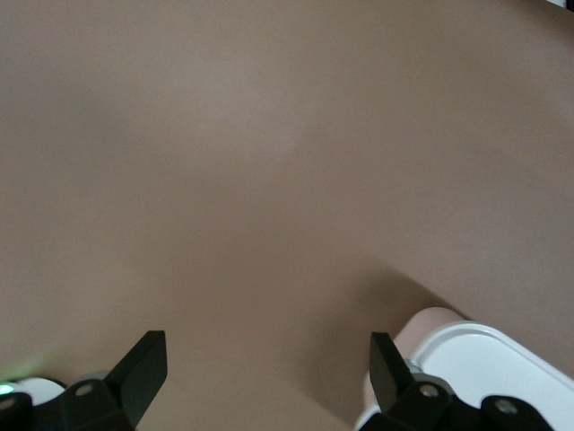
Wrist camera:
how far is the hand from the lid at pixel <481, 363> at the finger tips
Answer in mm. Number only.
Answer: 331
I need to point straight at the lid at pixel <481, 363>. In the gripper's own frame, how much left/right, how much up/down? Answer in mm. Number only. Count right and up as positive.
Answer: (224, -118)
